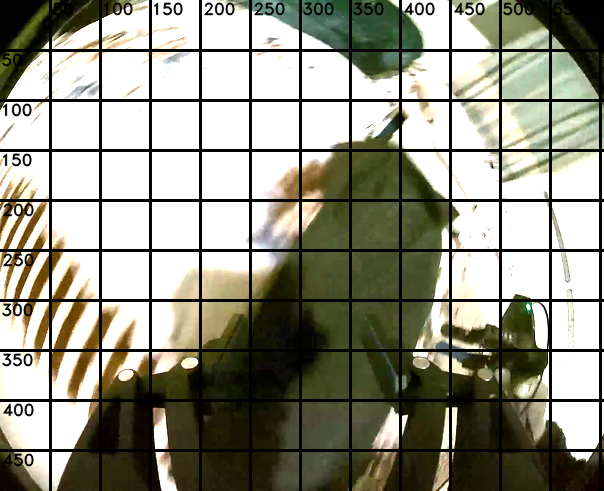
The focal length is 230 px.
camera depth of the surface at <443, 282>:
37.4 cm
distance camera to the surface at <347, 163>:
30.4 cm
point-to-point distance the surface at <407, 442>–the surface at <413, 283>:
28.5 cm
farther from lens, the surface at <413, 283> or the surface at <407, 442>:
The surface at <413, 283>
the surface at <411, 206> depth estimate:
33.7 cm
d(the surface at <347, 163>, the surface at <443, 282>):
27.9 cm
